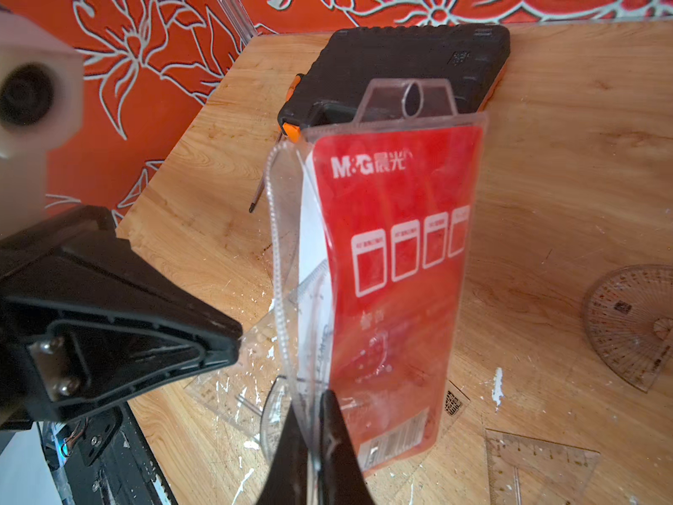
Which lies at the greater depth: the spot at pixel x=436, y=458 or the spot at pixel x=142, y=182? the spot at pixel x=142, y=182
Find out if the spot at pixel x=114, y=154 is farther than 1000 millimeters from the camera no
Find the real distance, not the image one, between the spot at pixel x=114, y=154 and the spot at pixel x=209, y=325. 692 millimeters
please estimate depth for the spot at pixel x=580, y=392 240 millimeters
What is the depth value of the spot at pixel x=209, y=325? 113 millimeters
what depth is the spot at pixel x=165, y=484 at 334 millimeters
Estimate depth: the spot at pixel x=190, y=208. 519 millimeters
